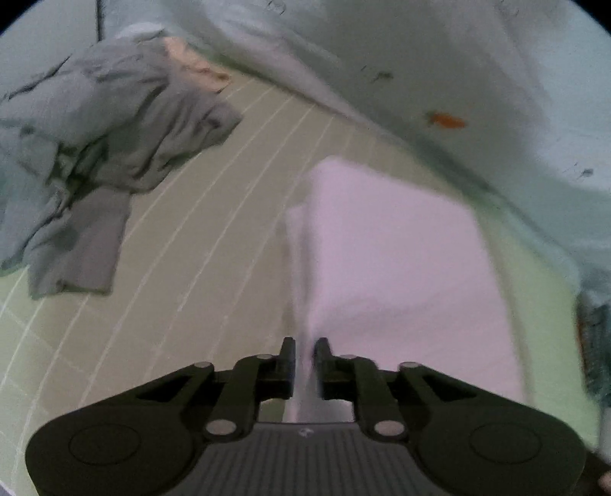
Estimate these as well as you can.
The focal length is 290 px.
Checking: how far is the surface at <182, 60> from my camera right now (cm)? approx. 31.4 centimetres
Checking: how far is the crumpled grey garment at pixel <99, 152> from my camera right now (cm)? approx. 20.0 centimetres
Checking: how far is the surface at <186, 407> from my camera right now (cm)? approx. 6.7 centimetres
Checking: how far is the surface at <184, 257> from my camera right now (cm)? approx. 23.0 centimetres
